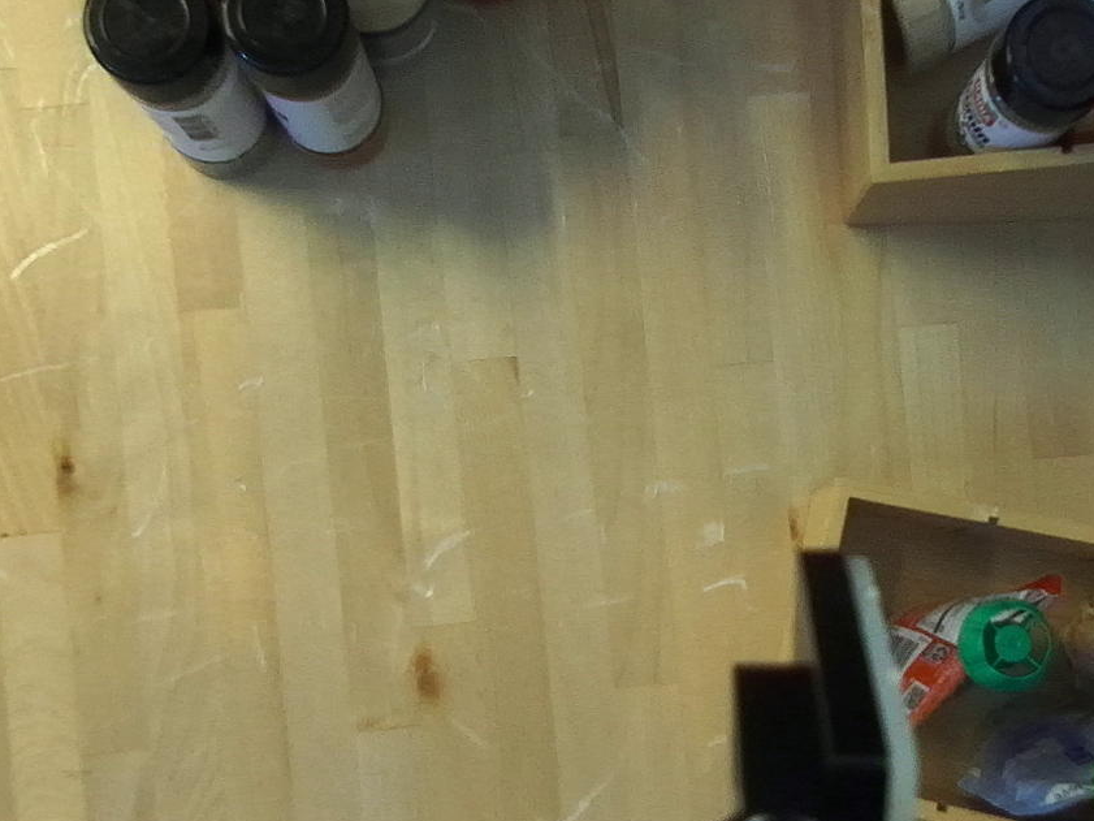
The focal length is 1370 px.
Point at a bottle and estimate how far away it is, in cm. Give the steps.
Pixel: (147, 17)
Opposite edges: (142, 104), (221, 32)
Size in the image = sqrt((221 - 142)^2 + (104 - 32)^2) = 107 px
Actual size: about 3.9 cm
Depth = focal length * actual size / size in the image = 1370 * 3.9 / 107 = 49.9 cm
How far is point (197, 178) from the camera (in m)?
0.585
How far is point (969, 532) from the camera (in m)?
0.601
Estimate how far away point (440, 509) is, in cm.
59.1
